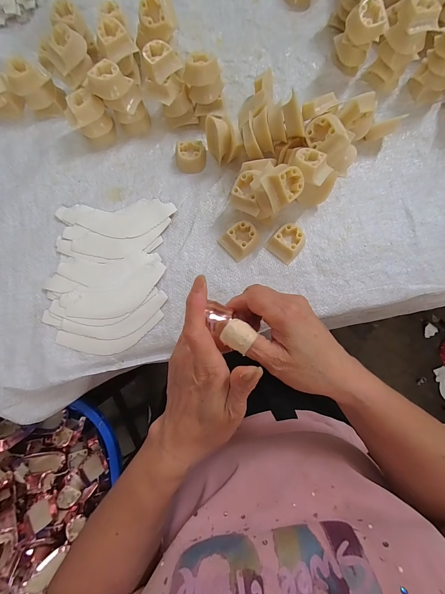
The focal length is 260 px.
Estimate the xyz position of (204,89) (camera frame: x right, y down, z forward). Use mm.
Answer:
(-22, -250, 320)

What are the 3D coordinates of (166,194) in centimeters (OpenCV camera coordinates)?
(-7.1, -13.0, 33.6)

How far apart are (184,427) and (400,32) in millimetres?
498

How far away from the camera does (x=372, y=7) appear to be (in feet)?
0.997

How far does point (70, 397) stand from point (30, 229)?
21.2 centimetres

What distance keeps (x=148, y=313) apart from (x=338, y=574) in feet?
0.858

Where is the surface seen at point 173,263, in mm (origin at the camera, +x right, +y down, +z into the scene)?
(-59, -40, 317)

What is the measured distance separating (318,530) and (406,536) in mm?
58

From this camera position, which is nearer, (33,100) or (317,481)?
(317,481)

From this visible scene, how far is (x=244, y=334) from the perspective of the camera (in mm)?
202

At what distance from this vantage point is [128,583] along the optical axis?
211mm

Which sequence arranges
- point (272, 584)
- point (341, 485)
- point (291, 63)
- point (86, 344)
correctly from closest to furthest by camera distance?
point (272, 584)
point (341, 485)
point (86, 344)
point (291, 63)

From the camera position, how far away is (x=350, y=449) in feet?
0.896

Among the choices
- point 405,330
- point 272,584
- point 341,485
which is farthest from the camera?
point 405,330

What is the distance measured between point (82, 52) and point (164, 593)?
527mm

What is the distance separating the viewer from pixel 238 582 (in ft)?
0.549

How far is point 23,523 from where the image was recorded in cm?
36.8

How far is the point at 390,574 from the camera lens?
0.162m

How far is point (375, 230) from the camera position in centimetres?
33.1

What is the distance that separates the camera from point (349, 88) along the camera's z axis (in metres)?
0.374

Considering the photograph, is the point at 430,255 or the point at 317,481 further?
the point at 430,255

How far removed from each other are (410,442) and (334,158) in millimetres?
291

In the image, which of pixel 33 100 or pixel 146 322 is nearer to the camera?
pixel 146 322
